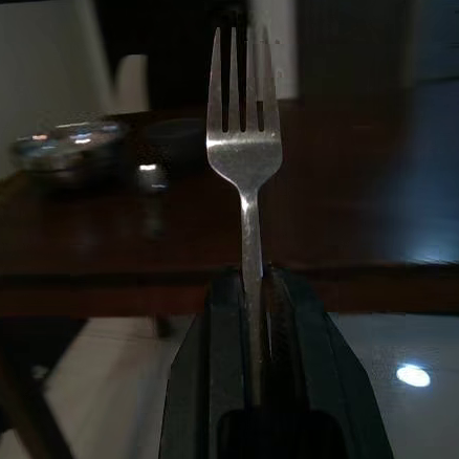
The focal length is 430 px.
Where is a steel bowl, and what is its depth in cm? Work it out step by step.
Position in the image: (77, 155)
Edge pixels: (15, 163), (122, 150)
Size in pixels = √((122 − 15)² + (163 − 150)²) = 108 px
Physical size ≈ 15.0 cm
Depth = focal length × physical size ÷ size in pixels = 430 × 15.0 ÷ 108 = 59.7 cm
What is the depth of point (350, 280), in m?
0.371
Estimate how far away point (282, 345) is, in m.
0.084
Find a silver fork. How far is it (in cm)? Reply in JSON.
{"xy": [244, 155], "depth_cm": 12.5}
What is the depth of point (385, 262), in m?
0.360
